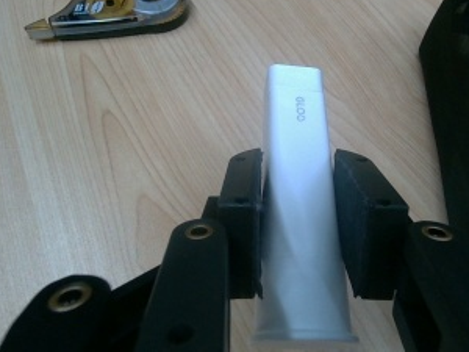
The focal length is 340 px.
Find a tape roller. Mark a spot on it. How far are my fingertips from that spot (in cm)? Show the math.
Where the fingertips would meet: pixel (290, 183), depth ≈ 11.2 cm
Tape roller: pixel (141, 5), depth ≈ 22.1 cm
Forward = object depth - fingertip depth = 22.1 - 11.2 = 10.9 cm
Right of the fingertips ≈ -8.9 cm
Down from the fingertips ≈ -11.0 cm
Straight-line distance = √(forward² + right² + down²) = √(10.9² + (-8.9)² + (-11.0)²) = 17.9 cm
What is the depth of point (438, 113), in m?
0.20
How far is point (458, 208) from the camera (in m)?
0.16
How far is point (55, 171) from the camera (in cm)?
17.0
